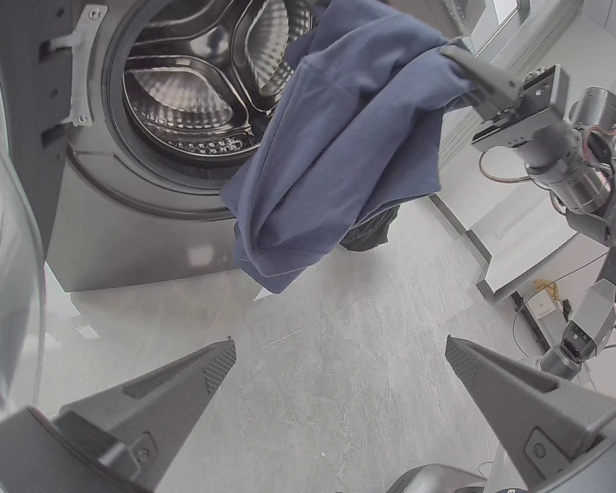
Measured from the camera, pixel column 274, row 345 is 22.7 inches away.
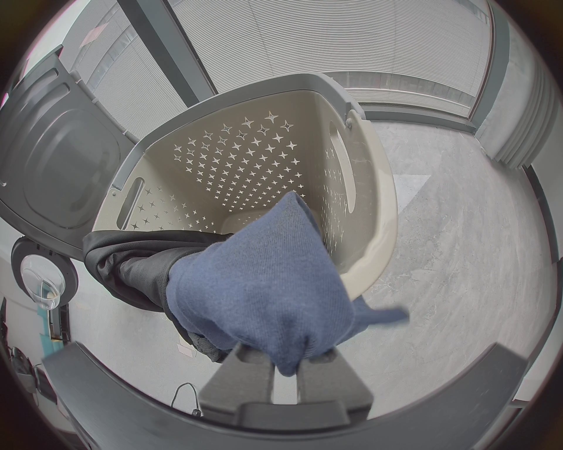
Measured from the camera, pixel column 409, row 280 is 12.2 inches away.
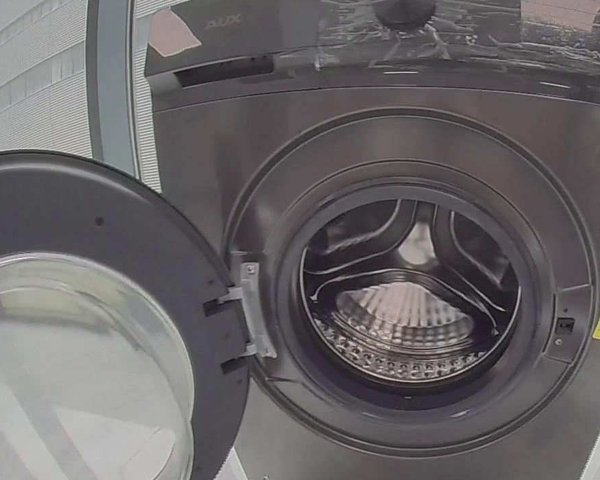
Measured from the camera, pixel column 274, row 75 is 14.3 inches away.
